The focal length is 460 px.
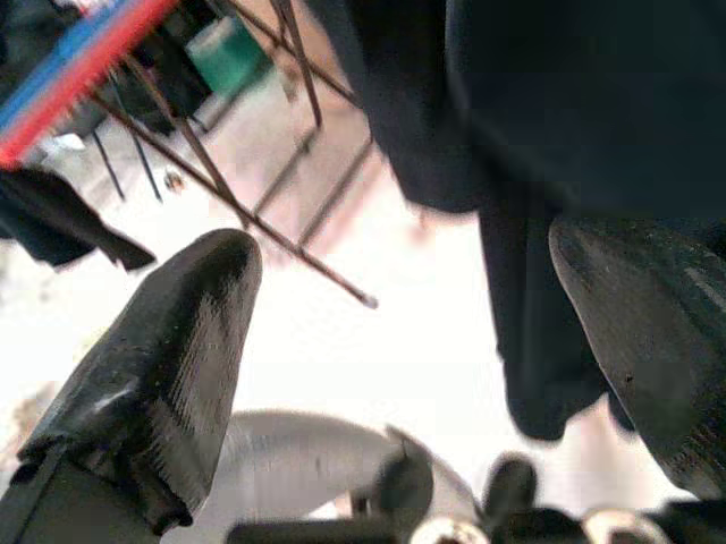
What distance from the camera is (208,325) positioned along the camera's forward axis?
6.9 cm

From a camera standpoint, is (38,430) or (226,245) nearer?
(38,430)

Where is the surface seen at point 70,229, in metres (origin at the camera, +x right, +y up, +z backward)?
(-0.473, 0.059, -0.729)

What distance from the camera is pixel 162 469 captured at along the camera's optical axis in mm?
61

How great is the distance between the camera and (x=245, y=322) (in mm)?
86

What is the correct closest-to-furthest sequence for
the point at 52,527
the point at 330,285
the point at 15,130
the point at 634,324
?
the point at 52,527, the point at 634,324, the point at 15,130, the point at 330,285

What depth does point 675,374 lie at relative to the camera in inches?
2.68

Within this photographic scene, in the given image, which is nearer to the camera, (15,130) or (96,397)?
(96,397)

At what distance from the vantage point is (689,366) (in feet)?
0.213

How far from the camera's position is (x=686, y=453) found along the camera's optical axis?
68 millimetres

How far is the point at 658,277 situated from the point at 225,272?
2.73 inches

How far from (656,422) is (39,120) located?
22.42 inches

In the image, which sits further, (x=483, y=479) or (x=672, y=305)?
(x=483, y=479)

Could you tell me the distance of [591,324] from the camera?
9.1 centimetres

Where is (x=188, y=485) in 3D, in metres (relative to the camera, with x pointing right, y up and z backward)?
(-0.025, -0.031, -0.065)

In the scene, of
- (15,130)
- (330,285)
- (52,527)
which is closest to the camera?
(52,527)

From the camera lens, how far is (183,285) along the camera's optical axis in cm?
7.1

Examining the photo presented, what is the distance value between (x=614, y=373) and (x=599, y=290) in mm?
16

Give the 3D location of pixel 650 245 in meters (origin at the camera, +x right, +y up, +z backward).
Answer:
(0.046, 0.003, -0.074)

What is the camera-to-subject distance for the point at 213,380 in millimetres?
70

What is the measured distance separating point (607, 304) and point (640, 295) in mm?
10

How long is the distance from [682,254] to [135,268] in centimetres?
82.3
